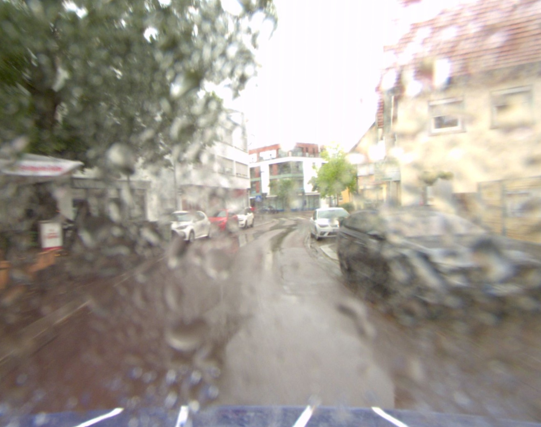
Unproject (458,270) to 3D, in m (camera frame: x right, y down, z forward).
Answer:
(2.23, 0.73, 5.33)

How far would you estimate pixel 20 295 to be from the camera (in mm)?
6619

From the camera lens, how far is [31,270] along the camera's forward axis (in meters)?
7.20

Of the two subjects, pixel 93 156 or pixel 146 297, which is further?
pixel 93 156

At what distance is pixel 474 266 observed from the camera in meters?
5.42

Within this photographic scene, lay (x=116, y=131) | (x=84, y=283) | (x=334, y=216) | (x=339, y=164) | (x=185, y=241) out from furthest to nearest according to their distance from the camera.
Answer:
(x=339, y=164) > (x=334, y=216) > (x=185, y=241) > (x=116, y=131) > (x=84, y=283)

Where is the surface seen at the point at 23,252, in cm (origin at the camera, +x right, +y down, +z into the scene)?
(-594, 94, 784)

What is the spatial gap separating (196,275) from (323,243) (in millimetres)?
7797

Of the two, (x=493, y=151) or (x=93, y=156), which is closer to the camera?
(x=93, y=156)

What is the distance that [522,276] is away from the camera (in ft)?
16.9

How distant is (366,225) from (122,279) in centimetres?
536

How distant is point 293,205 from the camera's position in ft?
222

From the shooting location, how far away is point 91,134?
1051cm

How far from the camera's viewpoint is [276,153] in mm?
71801

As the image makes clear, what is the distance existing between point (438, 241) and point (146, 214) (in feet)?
55.6

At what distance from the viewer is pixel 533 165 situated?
1521cm

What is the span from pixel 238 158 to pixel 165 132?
22955 mm

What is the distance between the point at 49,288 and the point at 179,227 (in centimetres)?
903

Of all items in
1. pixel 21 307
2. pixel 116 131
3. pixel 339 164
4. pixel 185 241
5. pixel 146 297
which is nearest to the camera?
pixel 21 307

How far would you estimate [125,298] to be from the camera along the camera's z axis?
6.62 metres

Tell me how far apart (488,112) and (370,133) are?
130ft

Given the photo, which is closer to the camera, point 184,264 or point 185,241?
point 184,264

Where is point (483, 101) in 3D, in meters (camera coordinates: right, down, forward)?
(7.25, -3.97, 15.51)
